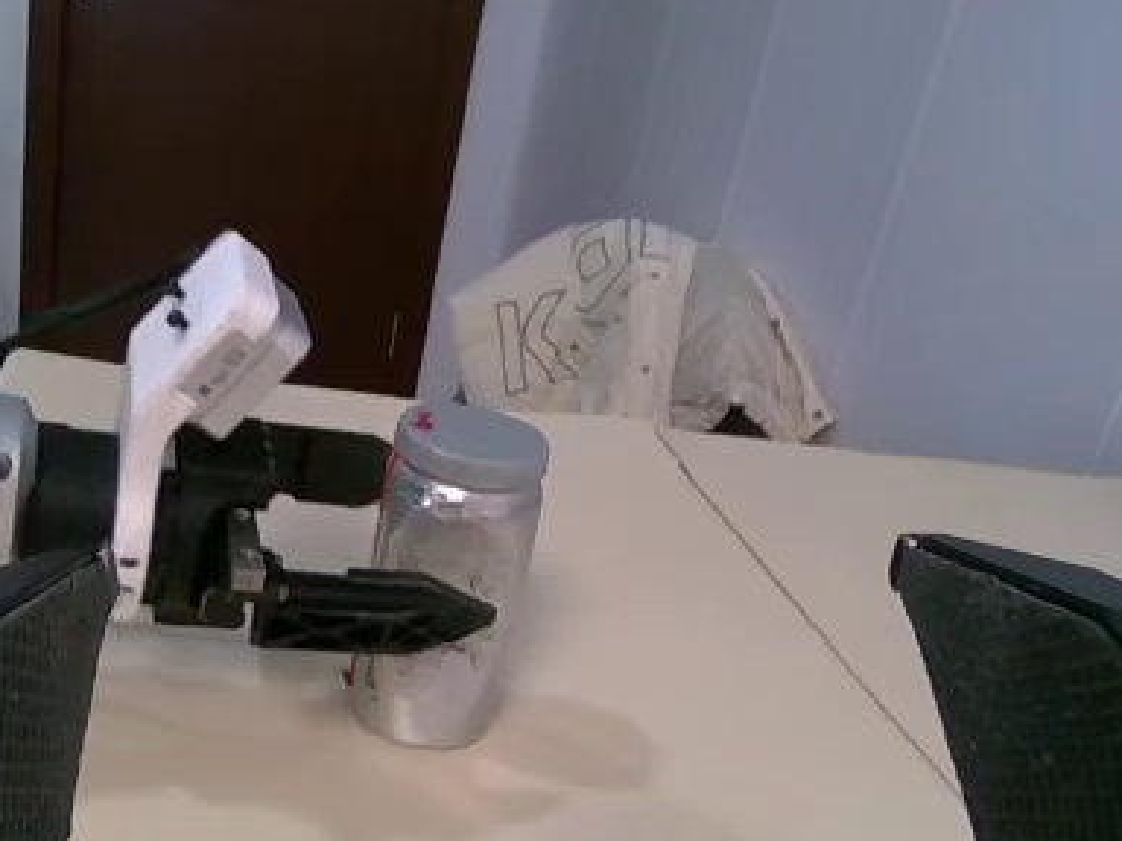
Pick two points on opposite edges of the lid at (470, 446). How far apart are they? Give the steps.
Physical span ≈ 5.1 cm
Edges: (399, 432), (548, 462)
Span in the image = √((548 - 399)² + (462 - 432)²) = 152 px
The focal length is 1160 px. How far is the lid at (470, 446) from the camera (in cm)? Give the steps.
Distance from the camera = focal length × physical span / span in the image = 1160 × 5.1 / 152 = 38.9 cm
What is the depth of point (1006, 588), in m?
0.087
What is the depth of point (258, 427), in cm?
35.7
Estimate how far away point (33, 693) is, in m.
0.083
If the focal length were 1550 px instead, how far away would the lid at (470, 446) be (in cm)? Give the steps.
Distance from the camera = focal length × physical span / span in the image = 1550 × 5.1 / 152 = 52.0 cm
